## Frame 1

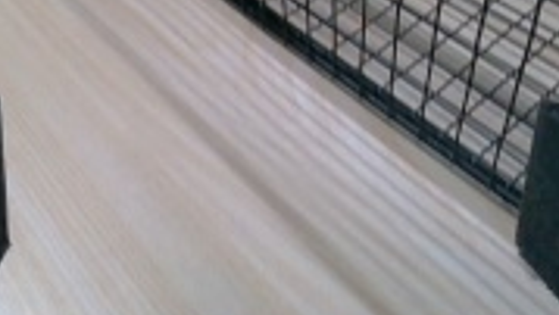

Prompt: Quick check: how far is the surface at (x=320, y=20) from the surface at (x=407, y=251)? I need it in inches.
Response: About 3.8 inches

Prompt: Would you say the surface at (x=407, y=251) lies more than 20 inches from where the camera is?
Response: No

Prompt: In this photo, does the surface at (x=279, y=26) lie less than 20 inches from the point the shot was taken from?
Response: Yes

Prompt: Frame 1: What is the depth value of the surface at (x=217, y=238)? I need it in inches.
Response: About 8.6 inches

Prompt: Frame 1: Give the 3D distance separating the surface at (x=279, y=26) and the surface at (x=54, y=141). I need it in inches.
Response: About 3.8 inches

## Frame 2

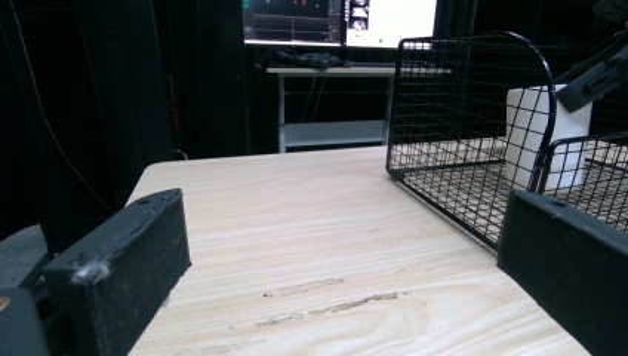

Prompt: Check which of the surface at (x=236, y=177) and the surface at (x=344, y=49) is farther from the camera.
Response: The surface at (x=344, y=49)

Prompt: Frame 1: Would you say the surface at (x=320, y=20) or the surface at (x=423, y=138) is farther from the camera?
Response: The surface at (x=320, y=20)

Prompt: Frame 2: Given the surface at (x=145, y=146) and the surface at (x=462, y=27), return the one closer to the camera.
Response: The surface at (x=145, y=146)

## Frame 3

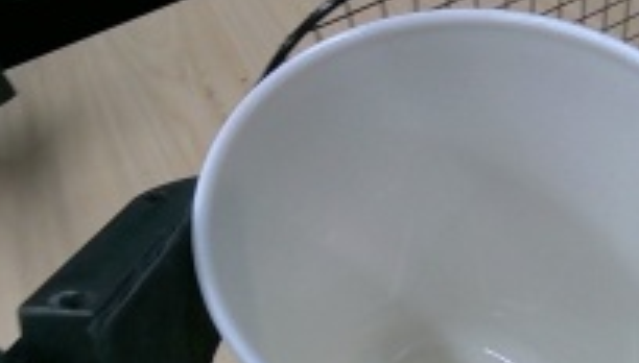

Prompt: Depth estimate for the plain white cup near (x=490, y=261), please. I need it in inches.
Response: About 4.8 inches

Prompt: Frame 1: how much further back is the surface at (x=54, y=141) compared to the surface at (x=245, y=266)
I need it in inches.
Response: About 1.4 inches

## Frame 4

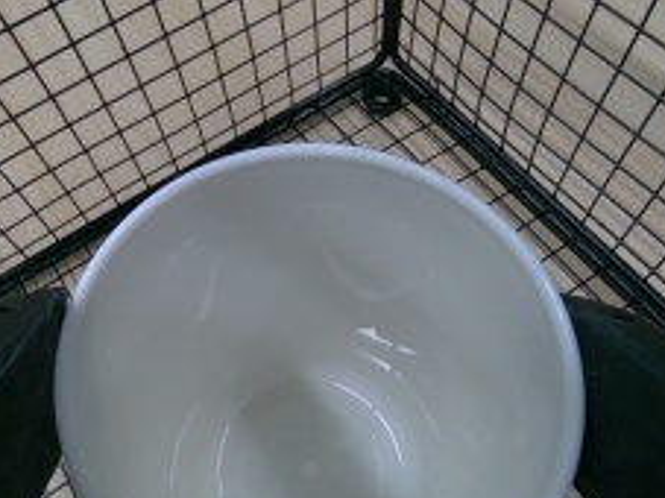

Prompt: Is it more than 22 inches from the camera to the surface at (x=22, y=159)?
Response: No

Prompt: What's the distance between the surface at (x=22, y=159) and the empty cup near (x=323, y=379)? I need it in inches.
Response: About 7.5 inches

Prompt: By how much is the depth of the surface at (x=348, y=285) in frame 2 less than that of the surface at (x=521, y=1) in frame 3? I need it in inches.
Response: 8.9 inches

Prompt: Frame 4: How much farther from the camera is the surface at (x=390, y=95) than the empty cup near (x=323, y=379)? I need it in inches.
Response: About 5.2 inches

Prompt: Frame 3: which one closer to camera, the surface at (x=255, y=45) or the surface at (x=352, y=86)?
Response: The surface at (x=352, y=86)

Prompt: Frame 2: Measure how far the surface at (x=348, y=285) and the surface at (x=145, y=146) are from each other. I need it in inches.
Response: About 52.8 inches

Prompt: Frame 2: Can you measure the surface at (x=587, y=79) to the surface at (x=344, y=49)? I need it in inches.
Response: About 75.3 inches

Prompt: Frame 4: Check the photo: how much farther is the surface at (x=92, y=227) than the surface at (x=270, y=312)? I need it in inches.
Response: About 4.6 inches

